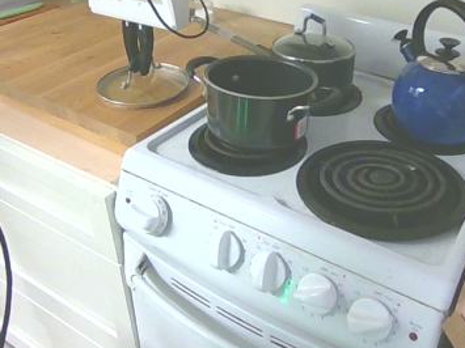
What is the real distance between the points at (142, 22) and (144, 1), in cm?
3.9
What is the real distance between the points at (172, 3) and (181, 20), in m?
0.035
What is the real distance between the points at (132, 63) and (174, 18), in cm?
14.7
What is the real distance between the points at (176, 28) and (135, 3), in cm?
8.7
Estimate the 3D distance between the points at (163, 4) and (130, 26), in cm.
9.8
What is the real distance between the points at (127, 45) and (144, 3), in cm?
9.9
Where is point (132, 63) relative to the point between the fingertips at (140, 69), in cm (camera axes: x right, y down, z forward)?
-1.1, -1.1, -1.2
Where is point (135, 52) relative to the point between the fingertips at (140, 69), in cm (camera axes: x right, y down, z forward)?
-0.6, -3.0, -1.4
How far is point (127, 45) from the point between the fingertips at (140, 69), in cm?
5.1
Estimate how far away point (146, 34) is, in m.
0.894
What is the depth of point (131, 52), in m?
0.926
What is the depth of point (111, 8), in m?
0.902
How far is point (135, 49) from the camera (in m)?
0.928
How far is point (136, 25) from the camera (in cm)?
89.7
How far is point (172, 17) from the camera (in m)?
0.840
